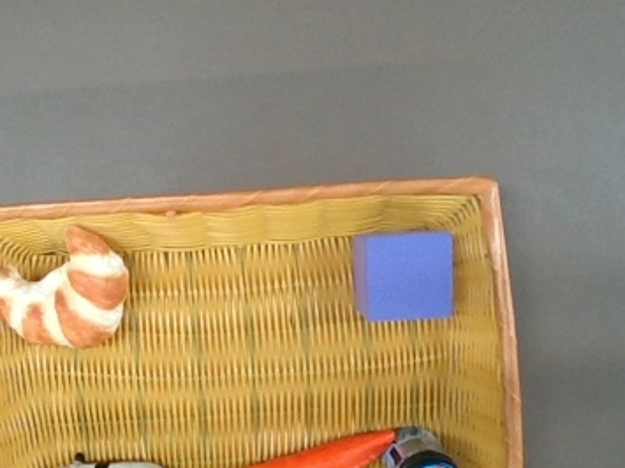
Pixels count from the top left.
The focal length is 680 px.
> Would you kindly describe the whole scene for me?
A yellow woven basket with an orange-brown rim sits on a plain grey surface, seen from above. Inside are a croissant on the left, a blue-purple block on the right, and a few items partly cut off at the bottom edge, including a long orange-red one. The middle of the basket is mostly empty.
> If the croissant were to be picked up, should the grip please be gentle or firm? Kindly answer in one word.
Gentle
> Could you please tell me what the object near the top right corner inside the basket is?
It is a blue-purple block shaped like a cube.
> At what distance from the camera does the surface at 324,111 appear?
~55.1 cm.
> What distance separates the tray near 226,393 from the camera?
~53.8 cm.
